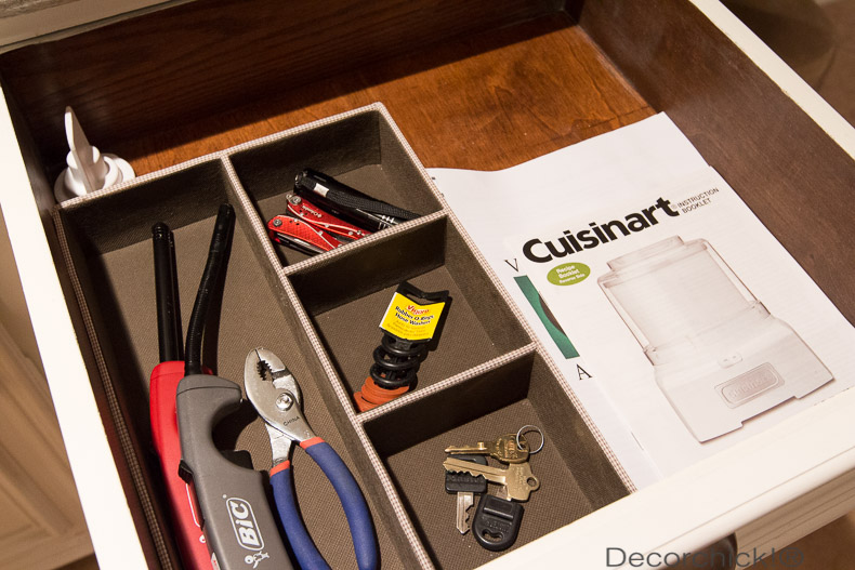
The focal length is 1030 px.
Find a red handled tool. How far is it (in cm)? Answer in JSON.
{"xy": [311, 227], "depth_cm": 65.2}
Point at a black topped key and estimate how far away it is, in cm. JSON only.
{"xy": [465, 490], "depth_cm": 57.7}
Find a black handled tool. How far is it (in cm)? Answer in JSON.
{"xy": [350, 201], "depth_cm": 65.6}
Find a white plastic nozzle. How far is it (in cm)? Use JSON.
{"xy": [87, 164], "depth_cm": 65.1}
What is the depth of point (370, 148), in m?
0.697
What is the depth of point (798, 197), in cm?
62.4
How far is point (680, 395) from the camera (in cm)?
60.6
